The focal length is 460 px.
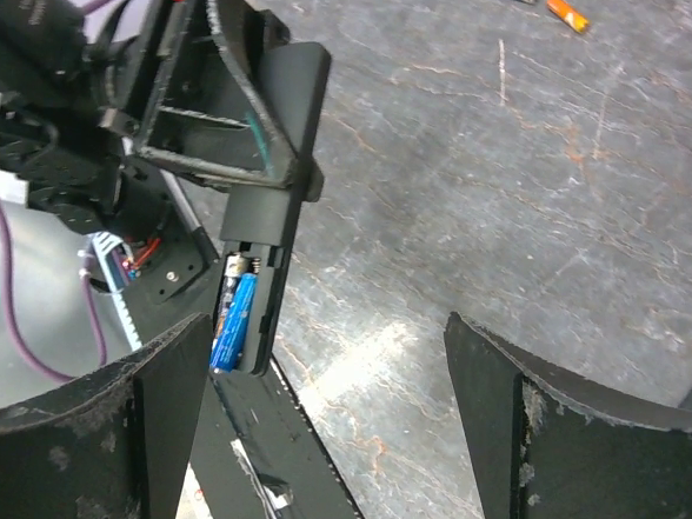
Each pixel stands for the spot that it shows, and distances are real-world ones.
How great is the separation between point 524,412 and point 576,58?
39.0 centimetres

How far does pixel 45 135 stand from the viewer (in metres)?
0.299

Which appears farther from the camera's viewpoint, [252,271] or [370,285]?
[370,285]

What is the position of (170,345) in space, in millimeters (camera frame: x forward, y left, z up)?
(113, 44, -21)

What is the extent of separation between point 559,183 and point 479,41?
0.525ft

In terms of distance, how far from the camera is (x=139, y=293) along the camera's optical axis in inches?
18.83

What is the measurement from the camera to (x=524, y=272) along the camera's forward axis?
0.352 metres

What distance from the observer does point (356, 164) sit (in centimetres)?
43.4

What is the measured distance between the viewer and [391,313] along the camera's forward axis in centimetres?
37.9

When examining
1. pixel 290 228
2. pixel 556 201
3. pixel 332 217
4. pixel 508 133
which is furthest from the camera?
pixel 332 217

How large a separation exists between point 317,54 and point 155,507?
18.2 centimetres

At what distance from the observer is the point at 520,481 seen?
0.302ft

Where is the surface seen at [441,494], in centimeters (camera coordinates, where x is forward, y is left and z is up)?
(32.6, -6.9, -16.8)

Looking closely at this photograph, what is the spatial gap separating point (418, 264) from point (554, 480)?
12.12 inches

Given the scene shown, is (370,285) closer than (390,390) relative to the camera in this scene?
No

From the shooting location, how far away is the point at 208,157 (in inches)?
8.40

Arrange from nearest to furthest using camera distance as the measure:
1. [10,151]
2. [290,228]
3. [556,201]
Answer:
[290,228], [10,151], [556,201]

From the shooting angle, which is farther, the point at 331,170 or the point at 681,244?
the point at 331,170

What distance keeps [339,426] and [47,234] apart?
1.482 feet

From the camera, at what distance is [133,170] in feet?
1.684

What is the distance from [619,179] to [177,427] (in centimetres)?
35.5

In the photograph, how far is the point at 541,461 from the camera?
8.3 cm

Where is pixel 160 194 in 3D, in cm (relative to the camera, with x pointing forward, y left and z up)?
(48.8, 19.9, 6.9)
